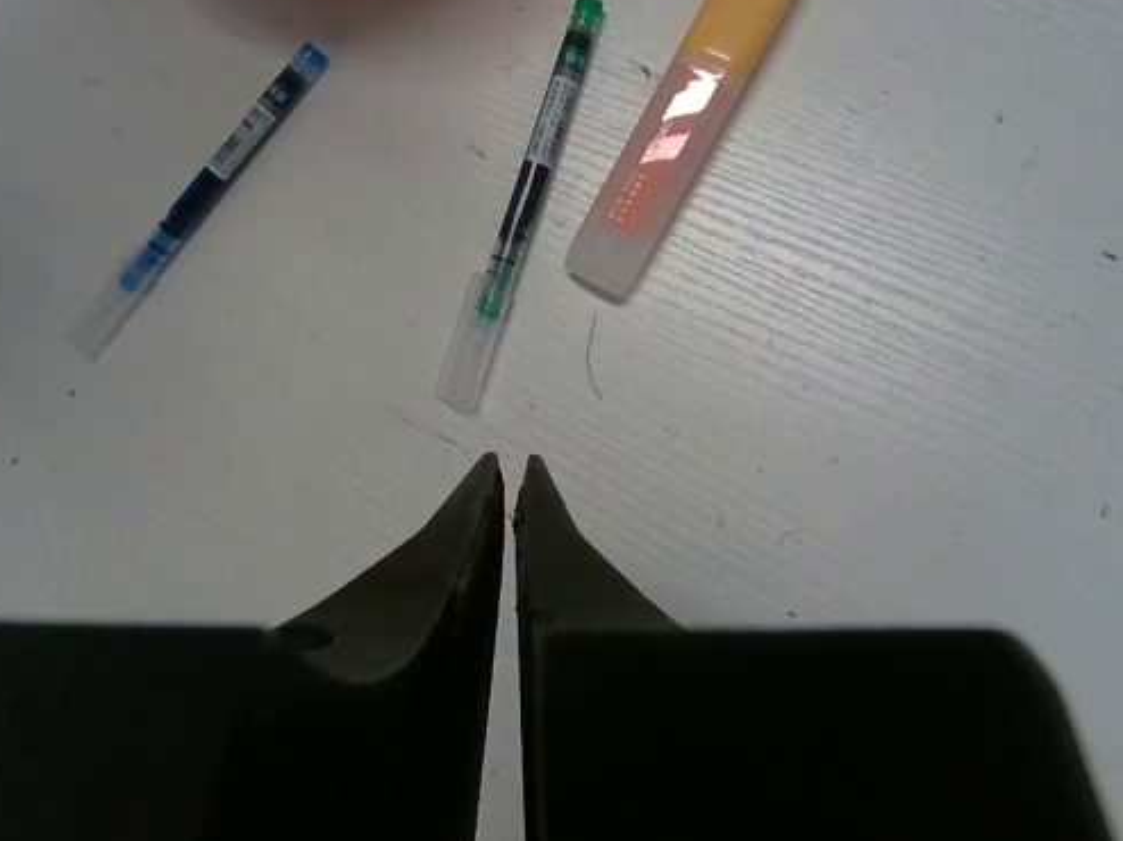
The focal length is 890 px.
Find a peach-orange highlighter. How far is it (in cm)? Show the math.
Location: (742, 12)
Edge pixels: (653, 98), (717, 133)
Apparent size = √((717 - 653)² + (133 - 98)²) = 73 px
Physical size ≈ 2.3 cm
Distance from the camera = focal length × physical size / apparent size = 890 × 2.3 / 73 = 28.0 cm
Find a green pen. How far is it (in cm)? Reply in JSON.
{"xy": [489, 294], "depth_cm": 29.2}
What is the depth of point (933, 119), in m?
0.271
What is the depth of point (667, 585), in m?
0.279
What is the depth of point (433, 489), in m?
0.298
